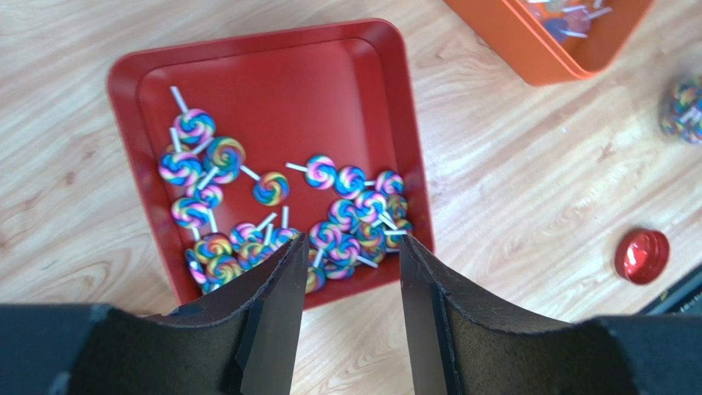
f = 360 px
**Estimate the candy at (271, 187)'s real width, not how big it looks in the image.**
2.9 cm

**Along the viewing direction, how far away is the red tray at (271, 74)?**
27.3 cm

